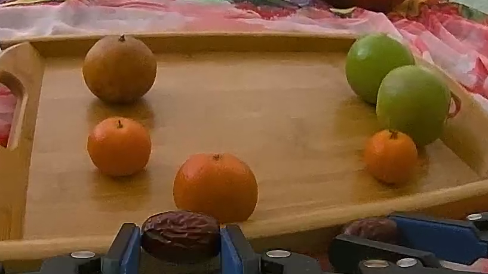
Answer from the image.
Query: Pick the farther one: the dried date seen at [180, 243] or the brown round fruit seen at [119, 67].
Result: brown round fruit
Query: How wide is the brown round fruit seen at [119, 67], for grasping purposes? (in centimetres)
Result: 5.0
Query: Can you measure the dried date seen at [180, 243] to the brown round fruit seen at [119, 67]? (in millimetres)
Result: 171
